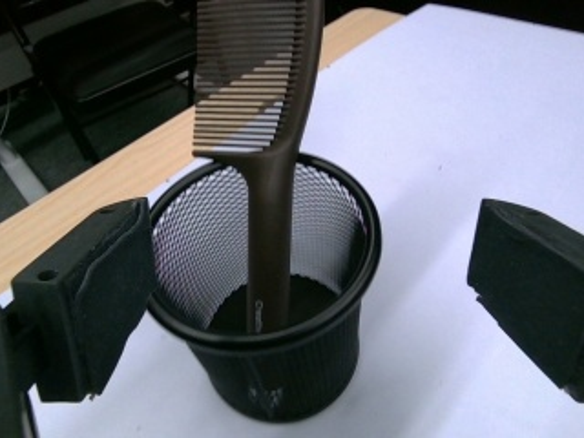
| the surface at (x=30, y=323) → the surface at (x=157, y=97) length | 168.0 centimetres |
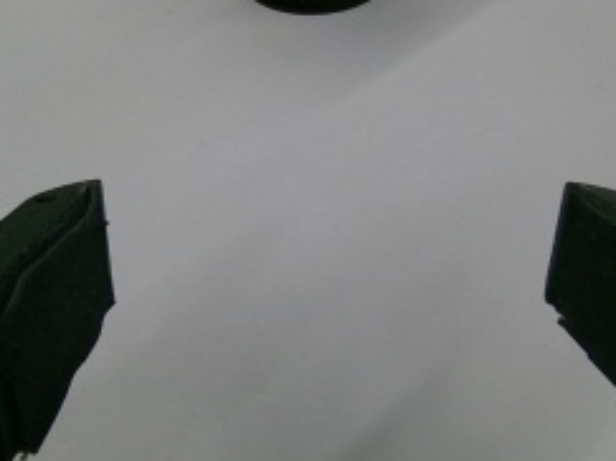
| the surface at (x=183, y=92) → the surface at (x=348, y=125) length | 7.4 centimetres |
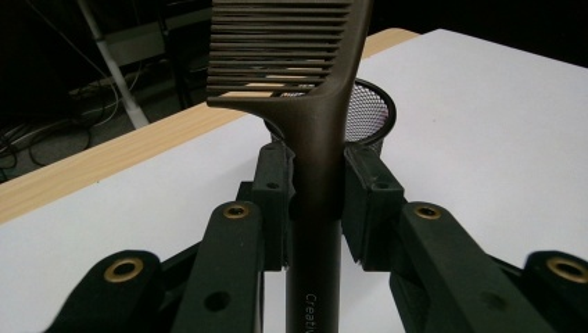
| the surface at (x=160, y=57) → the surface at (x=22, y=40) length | 78.4 centimetres |
